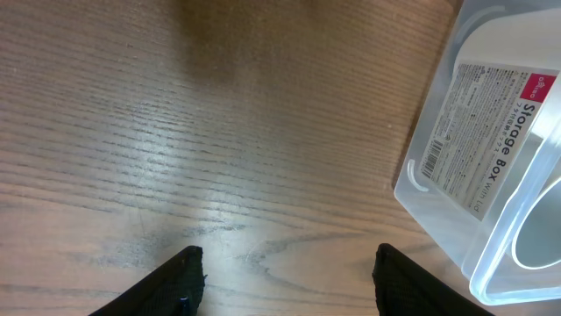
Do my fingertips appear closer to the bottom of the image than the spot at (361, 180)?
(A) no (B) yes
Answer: B
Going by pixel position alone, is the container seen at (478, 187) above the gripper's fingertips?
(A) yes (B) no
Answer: A
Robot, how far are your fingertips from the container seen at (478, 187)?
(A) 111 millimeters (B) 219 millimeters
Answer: A
